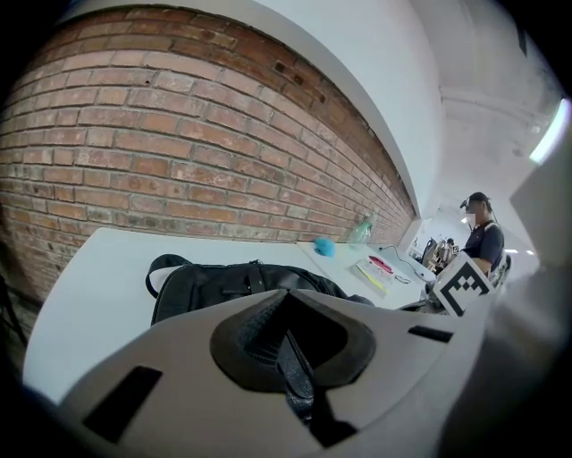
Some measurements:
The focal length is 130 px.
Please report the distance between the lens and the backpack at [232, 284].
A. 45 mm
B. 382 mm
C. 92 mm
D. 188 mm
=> D
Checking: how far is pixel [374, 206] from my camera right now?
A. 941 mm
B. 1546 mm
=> A
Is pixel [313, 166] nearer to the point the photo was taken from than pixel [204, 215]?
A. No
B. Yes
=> A
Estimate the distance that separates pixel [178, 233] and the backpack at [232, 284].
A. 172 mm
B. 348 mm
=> B
